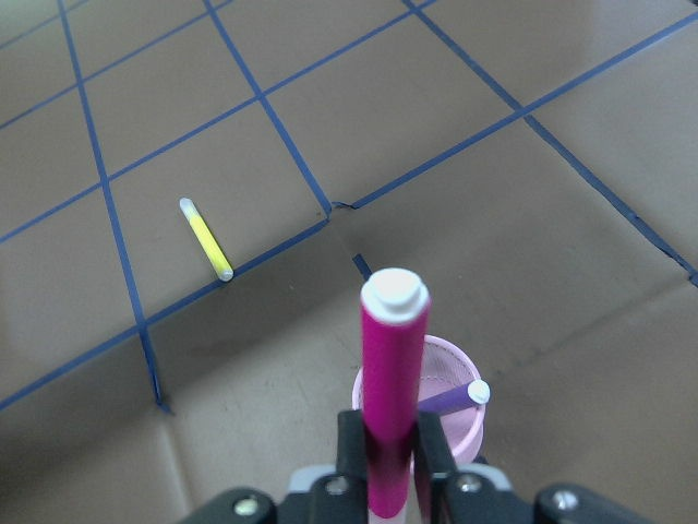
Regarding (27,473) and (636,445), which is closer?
(636,445)

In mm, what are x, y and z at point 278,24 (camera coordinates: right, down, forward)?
(-113, -347, 746)

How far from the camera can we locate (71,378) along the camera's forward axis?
1.759ft

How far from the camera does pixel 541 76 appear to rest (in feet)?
1.884

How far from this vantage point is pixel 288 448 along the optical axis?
1.453 feet

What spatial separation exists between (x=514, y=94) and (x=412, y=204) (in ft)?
0.591

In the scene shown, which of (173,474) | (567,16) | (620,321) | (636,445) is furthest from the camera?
(567,16)

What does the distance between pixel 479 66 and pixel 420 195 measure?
196 mm

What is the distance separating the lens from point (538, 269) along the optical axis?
0.465 metres

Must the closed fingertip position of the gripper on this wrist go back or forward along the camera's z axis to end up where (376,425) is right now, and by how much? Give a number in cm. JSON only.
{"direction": "back", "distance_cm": 2.5}

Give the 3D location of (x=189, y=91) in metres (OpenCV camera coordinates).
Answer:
(-0.238, -0.240, 0.723)

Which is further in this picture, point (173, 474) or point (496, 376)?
point (173, 474)

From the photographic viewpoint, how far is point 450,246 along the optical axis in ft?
1.637

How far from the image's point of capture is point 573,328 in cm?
43.2

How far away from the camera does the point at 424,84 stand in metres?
0.614

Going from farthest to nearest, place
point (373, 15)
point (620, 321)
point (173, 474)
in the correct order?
point (373, 15) > point (173, 474) > point (620, 321)

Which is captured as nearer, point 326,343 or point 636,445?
point 636,445

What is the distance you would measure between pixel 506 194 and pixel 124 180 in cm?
48.4

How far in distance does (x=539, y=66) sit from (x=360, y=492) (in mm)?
585

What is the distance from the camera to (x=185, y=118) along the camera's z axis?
0.696 metres

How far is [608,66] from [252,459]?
21.73 inches

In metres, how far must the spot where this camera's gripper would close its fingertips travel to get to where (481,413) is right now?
0.193

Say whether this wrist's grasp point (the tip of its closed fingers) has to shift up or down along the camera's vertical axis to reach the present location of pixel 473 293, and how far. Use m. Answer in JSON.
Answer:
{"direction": "up", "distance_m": 0.028}

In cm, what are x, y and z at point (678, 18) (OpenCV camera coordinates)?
(36.7, -27.3, 56.7)

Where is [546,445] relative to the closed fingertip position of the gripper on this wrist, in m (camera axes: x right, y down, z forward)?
(0.139, 0.086, 0.234)

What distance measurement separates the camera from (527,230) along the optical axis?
1.596 ft

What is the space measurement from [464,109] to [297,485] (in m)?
0.531
